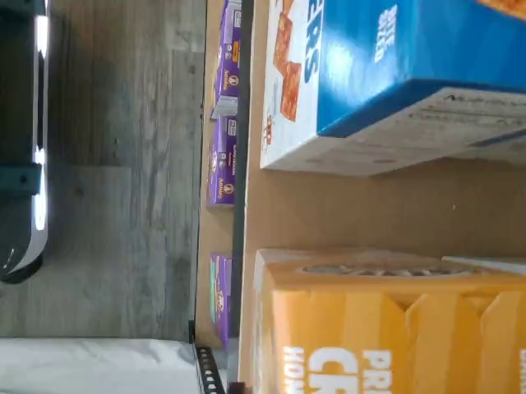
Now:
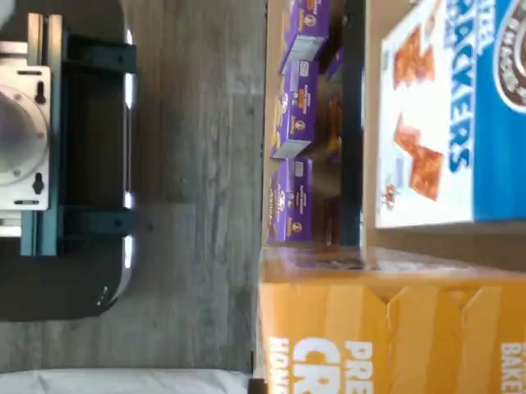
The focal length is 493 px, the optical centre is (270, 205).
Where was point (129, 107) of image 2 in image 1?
[43, 53]
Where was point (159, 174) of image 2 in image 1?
[91, 134]
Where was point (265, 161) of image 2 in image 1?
[205, 122]
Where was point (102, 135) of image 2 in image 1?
[9, 82]
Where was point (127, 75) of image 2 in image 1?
[39, 18]
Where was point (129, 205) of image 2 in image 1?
[41, 161]
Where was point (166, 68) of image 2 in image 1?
[99, 20]
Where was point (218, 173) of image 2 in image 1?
[155, 135]
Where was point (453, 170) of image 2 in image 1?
[306, 80]
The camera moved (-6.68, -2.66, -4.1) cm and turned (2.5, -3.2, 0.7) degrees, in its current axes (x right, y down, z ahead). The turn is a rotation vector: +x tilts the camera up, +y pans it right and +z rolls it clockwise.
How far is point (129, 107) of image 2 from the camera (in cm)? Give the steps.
In image 1: (43, 53)
Lens distortion: small
With the camera's turn undone = (43, 53) rotated by (-2.5, 3.2, -0.7) degrees = (76, 82)
Disparity in x = 76 − 129 = -53 px
Pixels from centre = 76 − 270 = -194 px
Depth = (focal length × move right − pixels from centre × move ahead) / disparity = (493 × (-6.68) − (-194) × (-4.1)) / (-53) = (-3293.24 − 795.4) / (-53) = -4088.64 / (-53) = 77.1 cm
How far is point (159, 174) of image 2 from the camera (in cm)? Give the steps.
In image 1: (91, 134)
Lens distortion: small
With the camera's turn undone = (91, 134) rotated by (-2.5, 3.2, -0.7) degrees = (122, 159)
Disparity in x = 122 − 159 = -37 px
Pixels from centre = 122 − 270 = -148 px
Depth = (focal length × move right − pixels from centre × move ahead) / disparity = (493 × (-6.68) − (-148) × (-4.1)) / (-37) = (-3293.24 − 606.8) / (-37) = -3900.04 / (-37) = 105.4 cm
